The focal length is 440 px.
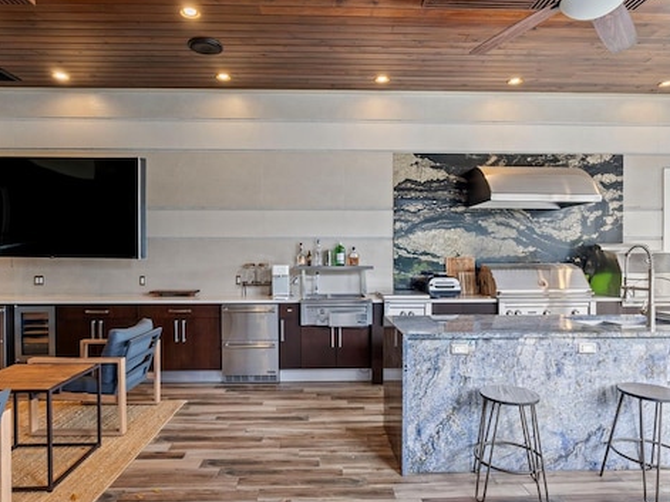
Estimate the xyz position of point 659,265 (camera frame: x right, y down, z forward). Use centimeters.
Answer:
(355, 16, 489)

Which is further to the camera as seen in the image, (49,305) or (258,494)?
(49,305)

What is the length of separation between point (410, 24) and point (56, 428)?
4.27 m

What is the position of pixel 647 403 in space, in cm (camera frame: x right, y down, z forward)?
(201, 98, 284)

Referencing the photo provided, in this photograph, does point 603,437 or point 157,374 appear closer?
point 603,437

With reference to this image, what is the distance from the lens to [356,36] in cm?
380

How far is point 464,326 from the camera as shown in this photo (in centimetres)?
291

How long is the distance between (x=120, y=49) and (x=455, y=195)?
3.81 m

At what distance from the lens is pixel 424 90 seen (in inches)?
204

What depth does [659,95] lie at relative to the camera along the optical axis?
5.34 metres

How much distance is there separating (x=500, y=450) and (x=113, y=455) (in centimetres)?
256

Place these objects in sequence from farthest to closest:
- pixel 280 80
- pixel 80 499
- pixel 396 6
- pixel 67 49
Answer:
1. pixel 280 80
2. pixel 67 49
3. pixel 396 6
4. pixel 80 499

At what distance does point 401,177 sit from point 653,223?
10.2 feet

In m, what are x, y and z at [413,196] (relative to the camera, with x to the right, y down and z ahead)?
(0.93, -0.64, 5.32)

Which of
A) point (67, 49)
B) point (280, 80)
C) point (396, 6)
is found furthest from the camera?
point (280, 80)

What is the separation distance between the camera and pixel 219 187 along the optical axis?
205 inches

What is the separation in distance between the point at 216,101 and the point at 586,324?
4.35 m

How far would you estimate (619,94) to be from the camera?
531cm

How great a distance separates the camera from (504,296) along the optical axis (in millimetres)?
4717

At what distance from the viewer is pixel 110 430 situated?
3.42 metres

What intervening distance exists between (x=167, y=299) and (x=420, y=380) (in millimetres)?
3019

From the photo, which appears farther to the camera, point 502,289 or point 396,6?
point 502,289

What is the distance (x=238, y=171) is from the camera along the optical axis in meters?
5.21
